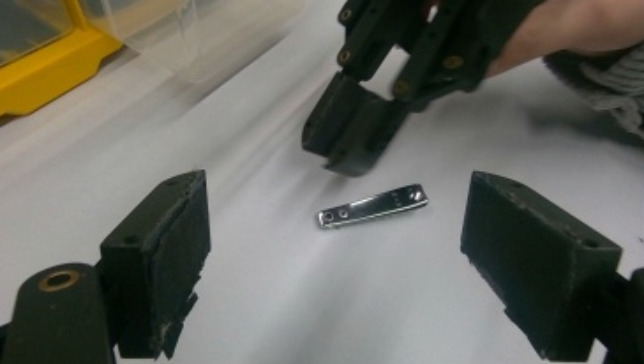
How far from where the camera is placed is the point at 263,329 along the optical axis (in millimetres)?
163

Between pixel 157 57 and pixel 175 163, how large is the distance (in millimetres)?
65

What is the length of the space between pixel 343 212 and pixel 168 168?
3.90 inches

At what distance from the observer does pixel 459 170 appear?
0.231m

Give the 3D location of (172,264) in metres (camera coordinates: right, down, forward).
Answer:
(-0.031, 0.017, 0.076)

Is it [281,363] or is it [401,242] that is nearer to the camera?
[281,363]

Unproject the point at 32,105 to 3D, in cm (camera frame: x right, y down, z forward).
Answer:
(-17.2, -4.5, 21.4)

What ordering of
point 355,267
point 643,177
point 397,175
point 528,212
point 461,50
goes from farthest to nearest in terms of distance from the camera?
1. point 643,177
2. point 397,175
3. point 355,267
4. point 461,50
5. point 528,212

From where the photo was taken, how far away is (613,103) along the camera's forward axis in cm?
22.6

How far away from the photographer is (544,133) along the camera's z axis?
0.259 metres

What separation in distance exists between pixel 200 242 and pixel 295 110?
16.5 centimetres

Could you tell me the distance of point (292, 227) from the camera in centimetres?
19.5

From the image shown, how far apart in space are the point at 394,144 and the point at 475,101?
0.079 meters

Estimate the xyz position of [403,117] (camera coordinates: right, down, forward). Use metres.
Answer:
(0.035, -0.028, 0.168)

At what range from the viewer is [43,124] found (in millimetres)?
215

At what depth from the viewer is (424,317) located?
0.575 ft

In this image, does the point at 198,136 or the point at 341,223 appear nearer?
the point at 341,223

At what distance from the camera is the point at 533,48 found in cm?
17.7

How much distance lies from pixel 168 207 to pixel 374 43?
0.139 m

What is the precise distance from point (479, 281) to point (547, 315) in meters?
0.120

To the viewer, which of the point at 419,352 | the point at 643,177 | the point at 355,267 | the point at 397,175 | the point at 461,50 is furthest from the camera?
the point at 643,177

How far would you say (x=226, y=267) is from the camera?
0.178 metres
